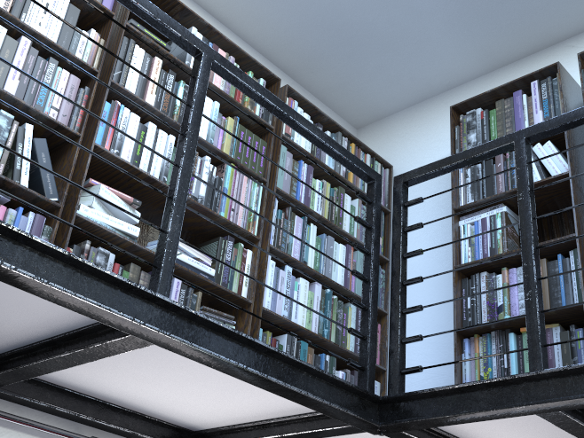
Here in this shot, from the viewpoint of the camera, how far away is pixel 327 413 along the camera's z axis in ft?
7.77

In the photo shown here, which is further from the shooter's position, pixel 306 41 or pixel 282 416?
pixel 306 41

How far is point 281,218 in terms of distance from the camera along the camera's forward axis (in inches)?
136

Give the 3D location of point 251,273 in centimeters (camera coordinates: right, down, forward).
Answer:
(-17, 22, 322)

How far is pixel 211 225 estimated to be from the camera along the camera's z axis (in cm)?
320

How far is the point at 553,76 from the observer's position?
351 centimetres

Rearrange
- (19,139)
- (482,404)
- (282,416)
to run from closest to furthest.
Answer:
1. (482,404)
2. (19,139)
3. (282,416)

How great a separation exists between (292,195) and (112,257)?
3.55ft

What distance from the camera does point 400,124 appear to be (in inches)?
173

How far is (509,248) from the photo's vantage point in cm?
326

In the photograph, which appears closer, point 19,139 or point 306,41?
point 19,139

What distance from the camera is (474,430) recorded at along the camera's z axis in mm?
2665

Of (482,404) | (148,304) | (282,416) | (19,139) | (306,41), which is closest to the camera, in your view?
(148,304)

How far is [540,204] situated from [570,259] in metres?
0.40

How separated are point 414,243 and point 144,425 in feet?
5.57

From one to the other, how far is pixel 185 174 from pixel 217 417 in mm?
1066

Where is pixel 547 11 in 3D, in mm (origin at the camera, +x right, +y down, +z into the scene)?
(1205, -979, 3691)

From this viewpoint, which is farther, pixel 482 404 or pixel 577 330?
pixel 577 330

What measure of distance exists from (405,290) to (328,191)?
3.93 feet

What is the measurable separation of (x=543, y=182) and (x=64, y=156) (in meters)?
1.89

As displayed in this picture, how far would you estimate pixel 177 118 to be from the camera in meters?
3.14

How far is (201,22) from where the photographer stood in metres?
3.41

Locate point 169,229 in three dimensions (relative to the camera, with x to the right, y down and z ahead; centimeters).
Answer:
(-32, 3, 204)
